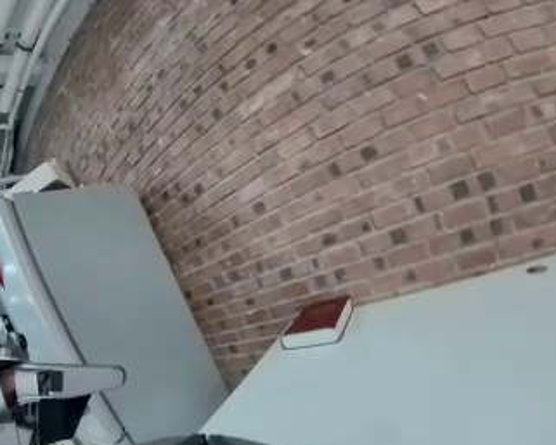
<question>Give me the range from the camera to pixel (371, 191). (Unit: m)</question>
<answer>0.75 m</answer>
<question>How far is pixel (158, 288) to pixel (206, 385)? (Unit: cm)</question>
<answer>44 cm</answer>
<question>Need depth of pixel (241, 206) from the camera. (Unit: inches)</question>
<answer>36 in</answer>
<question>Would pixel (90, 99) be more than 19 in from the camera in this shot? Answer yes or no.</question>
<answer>yes</answer>
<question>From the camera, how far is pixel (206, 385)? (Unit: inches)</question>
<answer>34 in</answer>
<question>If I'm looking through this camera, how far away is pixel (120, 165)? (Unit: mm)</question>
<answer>1098 mm</answer>
